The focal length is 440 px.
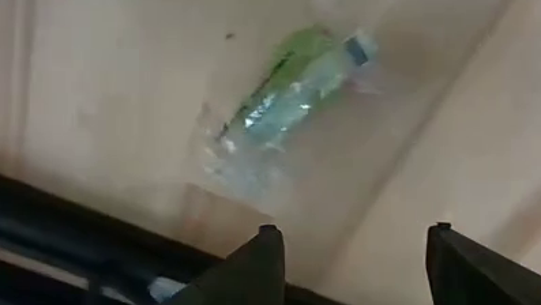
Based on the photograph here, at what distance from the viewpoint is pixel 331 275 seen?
0.208 m

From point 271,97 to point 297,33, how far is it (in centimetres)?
2.6

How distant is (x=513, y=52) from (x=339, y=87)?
0.200 feet

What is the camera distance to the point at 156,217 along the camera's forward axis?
0.207m

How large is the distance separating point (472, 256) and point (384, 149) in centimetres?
9.1

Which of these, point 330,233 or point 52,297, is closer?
point 330,233

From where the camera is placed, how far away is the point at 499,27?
0.141m

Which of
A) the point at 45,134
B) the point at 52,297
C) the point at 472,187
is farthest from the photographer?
the point at 52,297

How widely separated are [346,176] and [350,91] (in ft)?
0.121

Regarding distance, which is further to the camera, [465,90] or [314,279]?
[314,279]

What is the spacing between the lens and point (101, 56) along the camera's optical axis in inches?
6.74

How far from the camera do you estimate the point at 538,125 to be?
0.509ft

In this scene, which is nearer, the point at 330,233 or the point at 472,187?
the point at 472,187

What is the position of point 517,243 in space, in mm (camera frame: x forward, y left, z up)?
(182, -108, -40)

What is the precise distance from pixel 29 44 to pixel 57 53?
0.035ft

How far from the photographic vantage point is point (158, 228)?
8.26 inches

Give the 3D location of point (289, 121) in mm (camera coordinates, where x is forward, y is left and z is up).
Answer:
(172, -8, 12)

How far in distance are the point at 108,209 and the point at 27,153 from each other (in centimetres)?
4.0

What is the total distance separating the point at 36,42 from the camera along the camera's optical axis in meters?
0.173

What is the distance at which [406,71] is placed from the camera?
0.154 m

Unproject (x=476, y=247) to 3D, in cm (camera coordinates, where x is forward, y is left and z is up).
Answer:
(8.8, -4.3, -2.0)

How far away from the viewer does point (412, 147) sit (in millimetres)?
168

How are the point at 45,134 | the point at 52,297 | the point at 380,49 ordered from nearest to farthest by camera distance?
the point at 380,49
the point at 45,134
the point at 52,297
